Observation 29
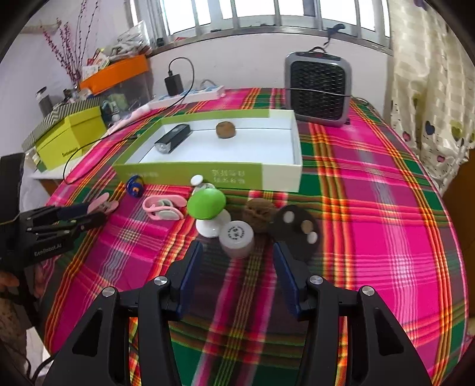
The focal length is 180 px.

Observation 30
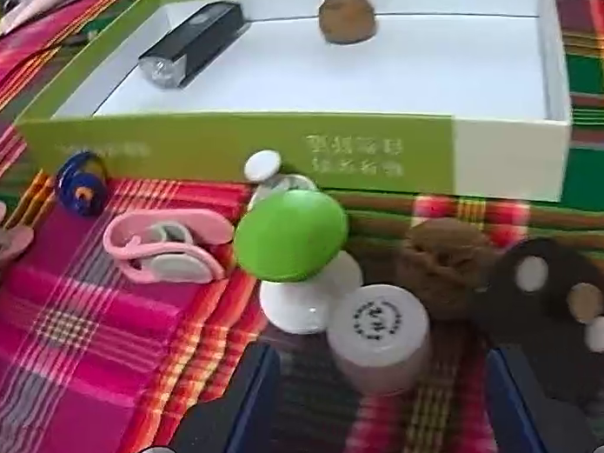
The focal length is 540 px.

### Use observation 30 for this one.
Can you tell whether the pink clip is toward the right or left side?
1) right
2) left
2) left

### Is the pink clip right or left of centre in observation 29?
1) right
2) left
2) left

